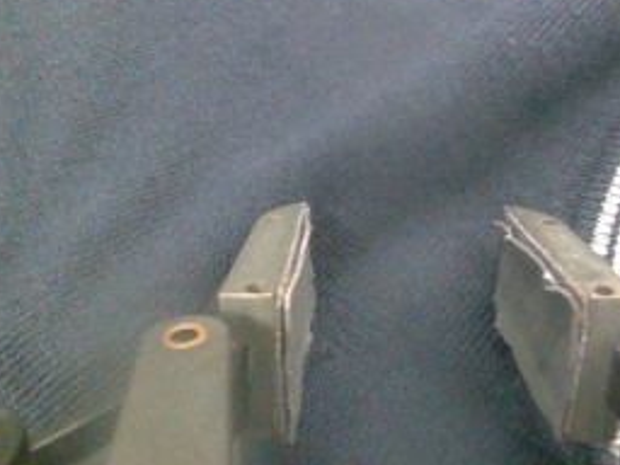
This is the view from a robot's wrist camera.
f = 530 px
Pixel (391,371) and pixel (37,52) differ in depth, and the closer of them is pixel (391,371).
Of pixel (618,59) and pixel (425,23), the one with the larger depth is pixel (425,23).
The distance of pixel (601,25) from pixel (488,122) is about 2.9 centimeters.
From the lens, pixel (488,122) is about 10.6 centimeters away.
